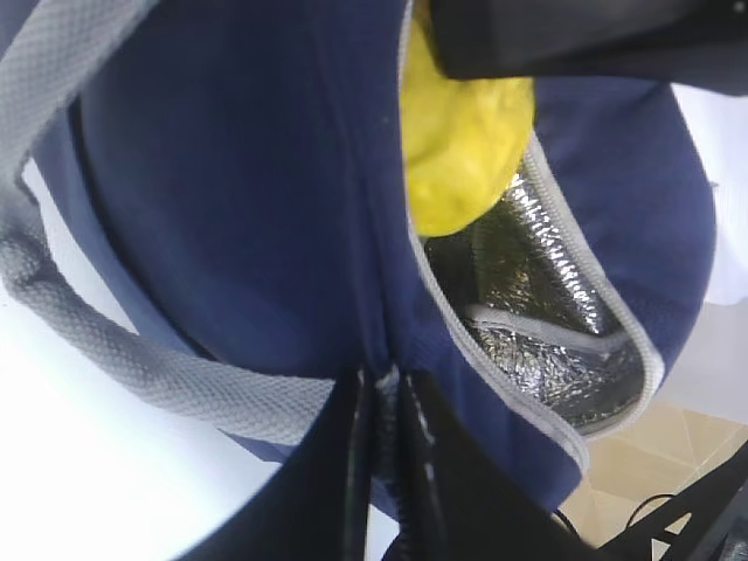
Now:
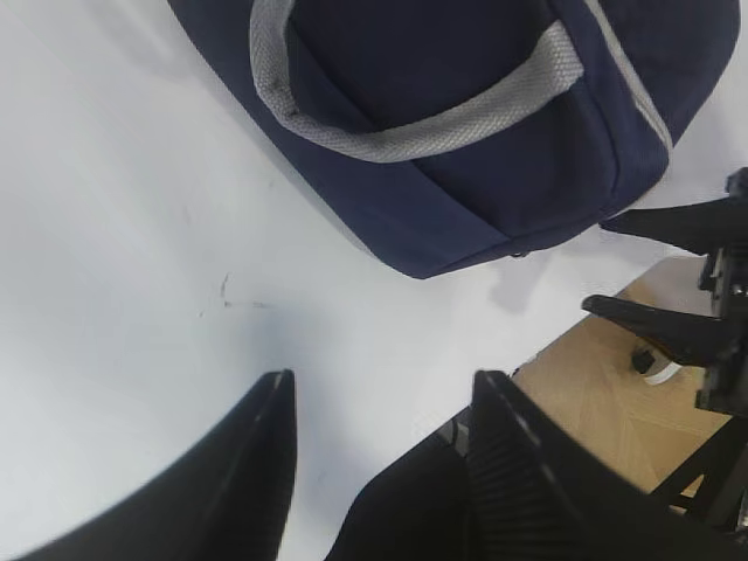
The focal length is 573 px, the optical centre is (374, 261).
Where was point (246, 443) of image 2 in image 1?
on the gripper
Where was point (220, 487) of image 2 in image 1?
on the gripper
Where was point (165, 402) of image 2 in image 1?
[201, 430]
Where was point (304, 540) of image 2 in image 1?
out of view
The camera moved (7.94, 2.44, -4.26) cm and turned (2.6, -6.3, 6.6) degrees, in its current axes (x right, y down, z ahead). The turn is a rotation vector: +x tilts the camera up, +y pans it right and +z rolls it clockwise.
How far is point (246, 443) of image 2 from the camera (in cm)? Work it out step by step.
In image 1: it moves with the camera, so can't triangulate
Depth ≈ 8.7 cm
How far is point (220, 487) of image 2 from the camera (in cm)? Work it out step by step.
In image 1: it moves with the camera, so can't triangulate
Depth ≈ 7.5 cm
